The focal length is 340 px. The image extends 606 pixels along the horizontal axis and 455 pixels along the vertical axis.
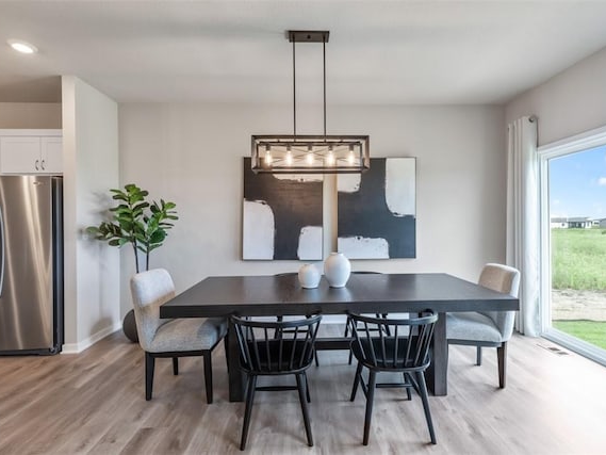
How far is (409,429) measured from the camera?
2.12 m

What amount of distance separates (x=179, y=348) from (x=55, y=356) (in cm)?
189

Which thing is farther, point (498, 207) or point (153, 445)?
point (498, 207)

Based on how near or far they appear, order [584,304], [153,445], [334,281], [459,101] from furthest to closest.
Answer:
[459,101], [584,304], [334,281], [153,445]

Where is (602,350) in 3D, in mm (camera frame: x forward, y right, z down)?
(3094, 2778, 1136)

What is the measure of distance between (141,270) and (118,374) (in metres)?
1.57

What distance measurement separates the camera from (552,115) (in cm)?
356

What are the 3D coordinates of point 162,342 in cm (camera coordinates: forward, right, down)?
(249, -101, 83)

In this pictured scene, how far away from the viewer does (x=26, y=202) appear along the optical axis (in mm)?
3425

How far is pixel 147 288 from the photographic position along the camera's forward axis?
260cm

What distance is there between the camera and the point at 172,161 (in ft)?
14.2

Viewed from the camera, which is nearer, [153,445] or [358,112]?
[153,445]

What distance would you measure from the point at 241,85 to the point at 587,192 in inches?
146

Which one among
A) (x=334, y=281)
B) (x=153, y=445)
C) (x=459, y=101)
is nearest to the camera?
(x=153, y=445)

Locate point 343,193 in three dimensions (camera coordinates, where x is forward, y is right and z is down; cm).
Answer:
(425, 51, -42)

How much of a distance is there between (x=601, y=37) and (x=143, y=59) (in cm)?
391

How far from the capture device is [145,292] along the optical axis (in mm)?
2552

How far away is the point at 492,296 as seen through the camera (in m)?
2.29

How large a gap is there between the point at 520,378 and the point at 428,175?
8.21 feet

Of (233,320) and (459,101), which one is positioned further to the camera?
(459,101)

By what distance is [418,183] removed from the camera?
4.35 metres

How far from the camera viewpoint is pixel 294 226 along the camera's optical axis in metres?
4.27

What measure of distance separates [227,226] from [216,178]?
0.62 meters
